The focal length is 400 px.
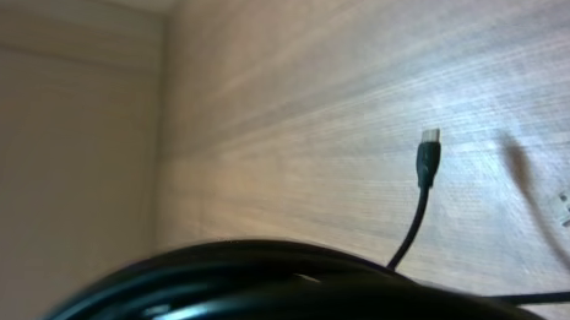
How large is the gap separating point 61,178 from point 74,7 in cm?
29.0

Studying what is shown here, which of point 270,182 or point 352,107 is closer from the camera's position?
point 352,107

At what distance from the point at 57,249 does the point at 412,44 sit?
26.23 inches

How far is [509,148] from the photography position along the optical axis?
0.601 feet

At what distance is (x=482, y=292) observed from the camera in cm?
19.1

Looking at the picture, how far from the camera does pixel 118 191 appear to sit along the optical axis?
71.7cm

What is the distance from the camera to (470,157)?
200 millimetres

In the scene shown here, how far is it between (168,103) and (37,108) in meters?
0.210

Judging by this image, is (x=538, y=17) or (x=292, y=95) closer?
(x=538, y=17)

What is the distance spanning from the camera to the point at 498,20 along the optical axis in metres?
0.191

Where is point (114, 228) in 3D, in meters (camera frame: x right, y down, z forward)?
(-0.308, 0.124, 0.714)

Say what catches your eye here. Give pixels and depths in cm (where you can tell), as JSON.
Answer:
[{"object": "small silver-tipped plug", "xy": [430, 145]}, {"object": "beige wall", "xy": [16, 190], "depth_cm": 63.4}]

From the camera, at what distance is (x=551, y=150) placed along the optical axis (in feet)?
0.551

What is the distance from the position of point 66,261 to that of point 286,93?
542 millimetres

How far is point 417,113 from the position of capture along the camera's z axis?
0.230 meters

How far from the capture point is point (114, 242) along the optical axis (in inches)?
28.14

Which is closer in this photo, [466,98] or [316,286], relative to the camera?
[316,286]

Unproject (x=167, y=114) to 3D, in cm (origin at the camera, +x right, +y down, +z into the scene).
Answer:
(-20.9, -8.1, 70.7)
